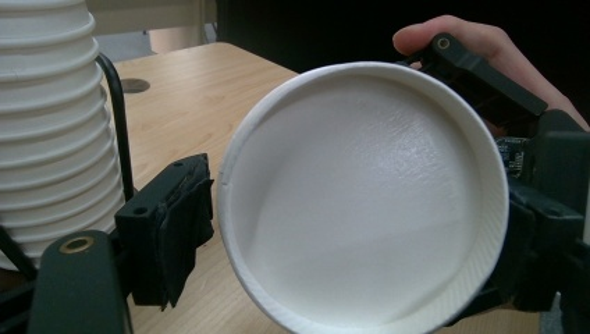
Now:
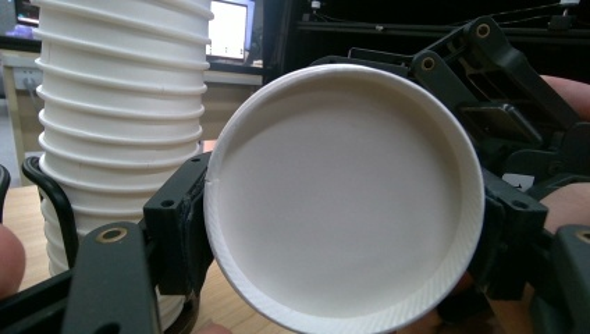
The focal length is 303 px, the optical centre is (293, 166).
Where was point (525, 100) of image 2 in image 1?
moved
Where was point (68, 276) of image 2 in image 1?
on the gripper
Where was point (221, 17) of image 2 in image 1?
out of view
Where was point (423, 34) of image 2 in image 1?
out of view
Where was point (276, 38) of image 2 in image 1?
out of view
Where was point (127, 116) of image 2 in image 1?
out of view
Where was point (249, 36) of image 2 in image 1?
out of view
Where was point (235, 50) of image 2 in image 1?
out of view
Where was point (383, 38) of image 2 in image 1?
out of view
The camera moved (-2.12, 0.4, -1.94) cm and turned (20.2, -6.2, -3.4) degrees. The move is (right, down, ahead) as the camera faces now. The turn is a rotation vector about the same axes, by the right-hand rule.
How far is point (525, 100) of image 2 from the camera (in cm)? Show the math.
Match in image 1: it moved, so can't triangulate
Estimated depth ≈ 11.5 cm
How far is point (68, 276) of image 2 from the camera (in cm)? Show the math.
Match in image 1: it moves with the camera, so can't triangulate
Estimated depth ≈ 7.0 cm
